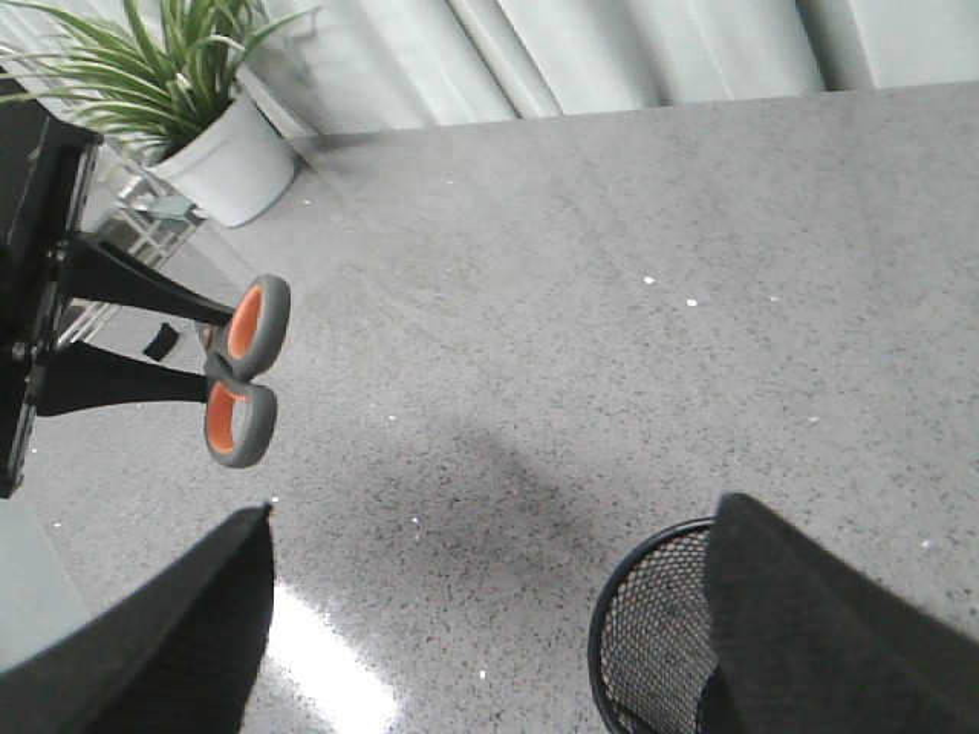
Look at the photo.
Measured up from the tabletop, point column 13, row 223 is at 0.288m.
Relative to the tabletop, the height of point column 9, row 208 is 0.292m.
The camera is 0.332m above the tabletop.
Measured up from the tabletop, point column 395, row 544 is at 0.000m.
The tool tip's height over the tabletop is 0.243m.
